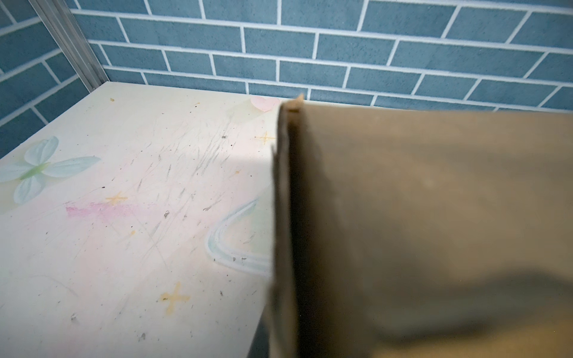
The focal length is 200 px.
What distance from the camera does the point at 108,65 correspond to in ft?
1.364

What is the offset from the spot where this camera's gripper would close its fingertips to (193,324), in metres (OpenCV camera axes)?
(-0.067, 0.044, 0.066)

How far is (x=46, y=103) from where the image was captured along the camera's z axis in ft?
1.169

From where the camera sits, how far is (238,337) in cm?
15.5

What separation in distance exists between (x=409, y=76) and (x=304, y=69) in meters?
0.184

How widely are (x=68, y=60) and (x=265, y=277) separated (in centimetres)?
53.3

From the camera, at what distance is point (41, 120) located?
1.150 feet

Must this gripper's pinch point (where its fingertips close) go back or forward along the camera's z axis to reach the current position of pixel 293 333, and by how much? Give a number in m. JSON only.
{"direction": "back", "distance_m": 0.021}

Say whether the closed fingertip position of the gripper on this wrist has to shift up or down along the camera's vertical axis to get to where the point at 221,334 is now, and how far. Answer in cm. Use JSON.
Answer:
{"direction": "down", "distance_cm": 5.0}

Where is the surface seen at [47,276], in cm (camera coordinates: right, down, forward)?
(-20.8, 6.7, 18.0)

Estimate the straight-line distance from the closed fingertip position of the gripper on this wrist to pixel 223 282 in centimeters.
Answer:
10.0

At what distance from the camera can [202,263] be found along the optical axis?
18.9 cm

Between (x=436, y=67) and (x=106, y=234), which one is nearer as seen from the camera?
(x=106, y=234)

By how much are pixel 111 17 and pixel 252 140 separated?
336 mm

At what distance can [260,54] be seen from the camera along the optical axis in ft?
1.188

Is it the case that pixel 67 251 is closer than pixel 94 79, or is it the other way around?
pixel 67 251

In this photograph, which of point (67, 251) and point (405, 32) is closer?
point (67, 251)

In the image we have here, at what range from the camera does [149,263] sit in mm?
188

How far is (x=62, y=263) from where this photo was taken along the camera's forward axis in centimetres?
18.7

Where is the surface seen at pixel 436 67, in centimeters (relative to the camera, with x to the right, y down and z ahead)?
(26.6, -20.1, 33.8)

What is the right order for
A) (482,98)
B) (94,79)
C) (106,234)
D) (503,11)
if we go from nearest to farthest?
(106,234), (503,11), (482,98), (94,79)

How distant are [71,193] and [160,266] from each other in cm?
15.6

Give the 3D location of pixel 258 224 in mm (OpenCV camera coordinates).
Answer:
(-21, 29, 215)

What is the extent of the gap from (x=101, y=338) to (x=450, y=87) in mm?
561

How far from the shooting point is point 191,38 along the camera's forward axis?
0.360m

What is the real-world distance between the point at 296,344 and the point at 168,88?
449mm

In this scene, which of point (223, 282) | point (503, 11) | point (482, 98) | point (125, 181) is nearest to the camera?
point (223, 282)
